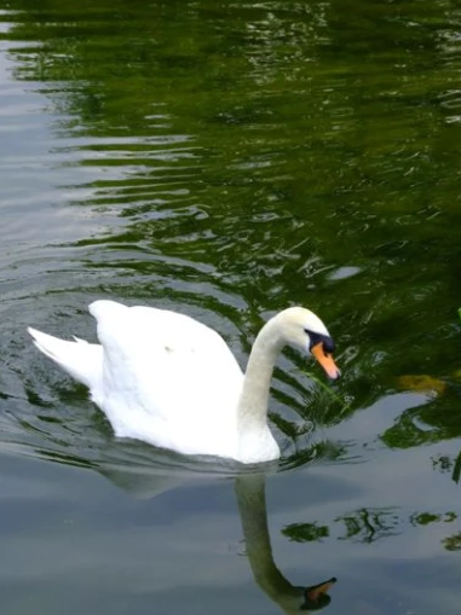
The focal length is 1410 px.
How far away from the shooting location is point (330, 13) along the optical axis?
14.5 metres

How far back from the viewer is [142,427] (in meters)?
7.01

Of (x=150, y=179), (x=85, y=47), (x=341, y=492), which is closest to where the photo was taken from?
(x=341, y=492)

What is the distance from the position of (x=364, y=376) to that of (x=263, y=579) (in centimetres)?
191

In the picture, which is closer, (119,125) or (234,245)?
(234,245)

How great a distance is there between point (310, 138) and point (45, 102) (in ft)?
8.53

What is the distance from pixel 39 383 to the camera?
7.80 meters

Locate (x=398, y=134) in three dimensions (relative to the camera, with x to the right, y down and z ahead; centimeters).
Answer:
(131, -135, 1110)

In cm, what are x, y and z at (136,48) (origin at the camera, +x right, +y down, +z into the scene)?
(-90, -247, 1351)

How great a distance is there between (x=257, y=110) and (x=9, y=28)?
3.99 meters

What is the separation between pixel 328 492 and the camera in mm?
6530

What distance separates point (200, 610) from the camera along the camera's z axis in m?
5.66

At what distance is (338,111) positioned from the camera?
38.3 ft

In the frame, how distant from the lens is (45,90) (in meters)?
12.6

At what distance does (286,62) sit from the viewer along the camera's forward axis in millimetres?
12940

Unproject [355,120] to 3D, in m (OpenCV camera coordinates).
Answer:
(1.01, -1.51, 11.47)

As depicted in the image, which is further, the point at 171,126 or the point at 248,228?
the point at 171,126

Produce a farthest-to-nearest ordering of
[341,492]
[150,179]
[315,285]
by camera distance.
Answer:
[150,179]
[315,285]
[341,492]

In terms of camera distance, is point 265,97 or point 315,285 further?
point 265,97

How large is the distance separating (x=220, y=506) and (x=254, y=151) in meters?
4.91

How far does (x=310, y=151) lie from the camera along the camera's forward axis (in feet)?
35.6

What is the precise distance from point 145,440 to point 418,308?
206 centimetres

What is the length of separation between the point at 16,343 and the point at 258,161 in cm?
316
